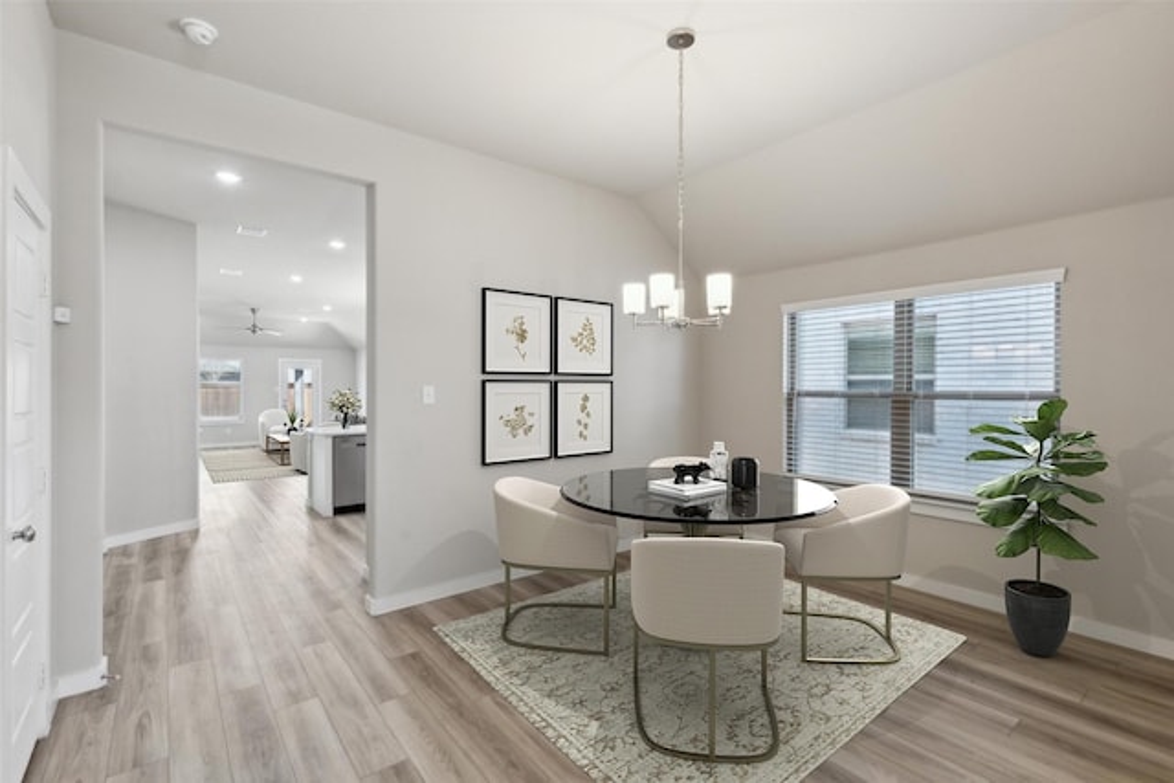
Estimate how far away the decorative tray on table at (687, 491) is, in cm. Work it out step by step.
Opposite edges: (647, 489), (726, 490)
True size: about 39.3 cm
Apparent size = sqrt((726 - 647)^2 + (490 - 489)^2) = 79 px
Focal length: about 560 px
Distance from the camera = focal length * true size / apparent size = 560 * 39.3 / 79 = 278.6 cm
